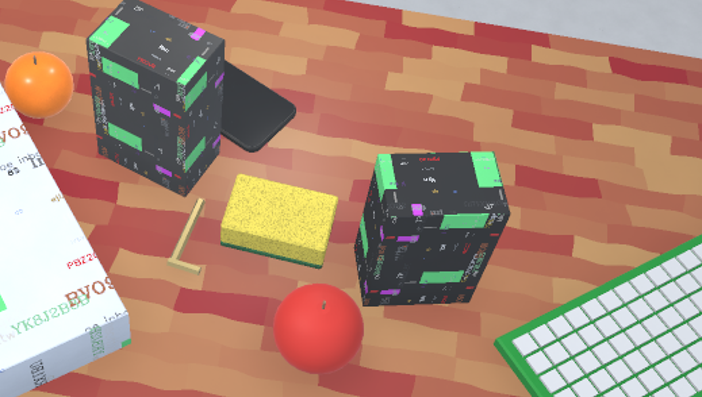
Q1. Estimate how far from the lens the sponge at 279,220 is. Use centimetres. No need to be exact.
A1. About 89 centimeters.

Q2. What's the distance from my viewpoint to the keyboard at 681,328 in centimetres? No need to be exact.
A2. Approximately 90 centimeters.

Q3. Give me the depth of point 246,205. Use centimetres. No need to be exact.
A3. Maybe 90 centimeters.

Q4. In this picture, how far from the camera is the box at 157,93 in centimetres? No need to be exact.
A4. Somewhere near 83 centimeters.

Q5. Please tell me the depth of the hex key at 184,239 as seen from the camera. Use centimetres. No need to be exact.
A5. Roughly 90 centimeters.

